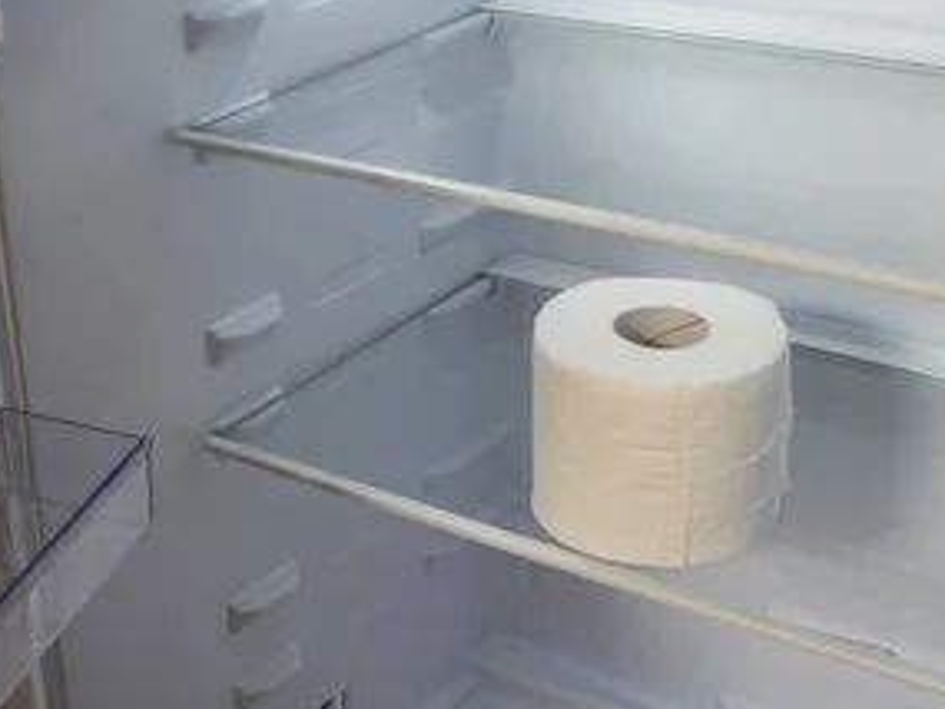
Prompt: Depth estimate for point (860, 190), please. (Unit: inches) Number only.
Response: 45.8

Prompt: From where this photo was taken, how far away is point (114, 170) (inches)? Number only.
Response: 41.4

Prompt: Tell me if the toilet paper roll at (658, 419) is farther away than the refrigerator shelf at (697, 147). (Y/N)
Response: N

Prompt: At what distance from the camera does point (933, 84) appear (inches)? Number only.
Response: 44.1

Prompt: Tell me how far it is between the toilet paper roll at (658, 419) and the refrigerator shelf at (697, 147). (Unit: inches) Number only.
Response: 10.5

